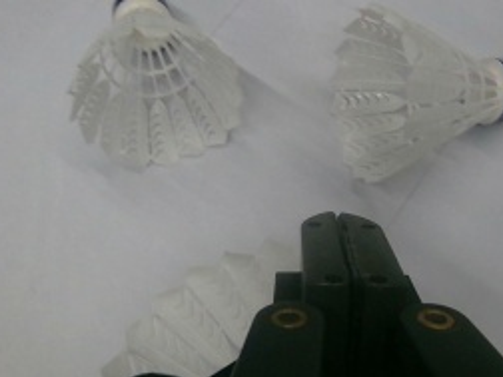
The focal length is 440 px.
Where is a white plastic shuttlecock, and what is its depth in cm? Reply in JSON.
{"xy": [416, 90], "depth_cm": 13.3}
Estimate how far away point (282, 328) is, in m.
0.07
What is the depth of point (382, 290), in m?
0.08
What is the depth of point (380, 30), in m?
0.17
